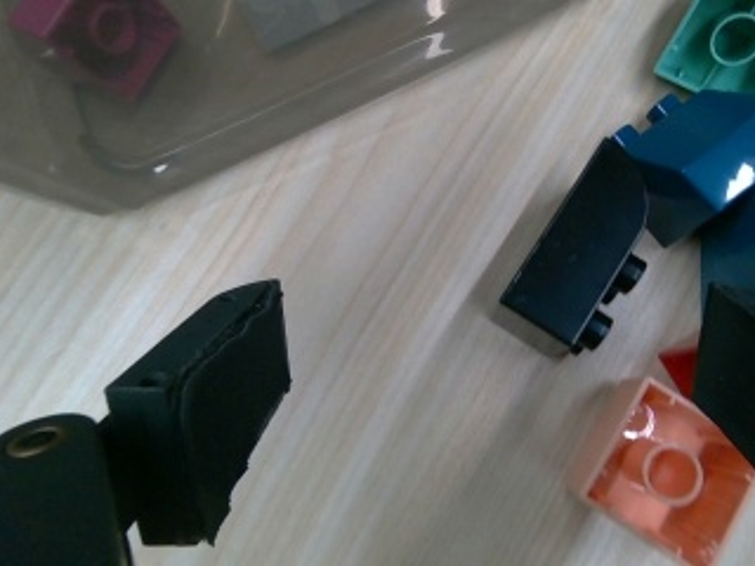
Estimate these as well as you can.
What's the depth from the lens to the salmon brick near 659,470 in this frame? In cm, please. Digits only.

11.7

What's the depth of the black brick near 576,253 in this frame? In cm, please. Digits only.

11.7

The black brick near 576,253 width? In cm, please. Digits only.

2.5

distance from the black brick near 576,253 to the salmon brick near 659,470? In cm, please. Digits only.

5.3

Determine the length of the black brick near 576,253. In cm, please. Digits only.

4.2

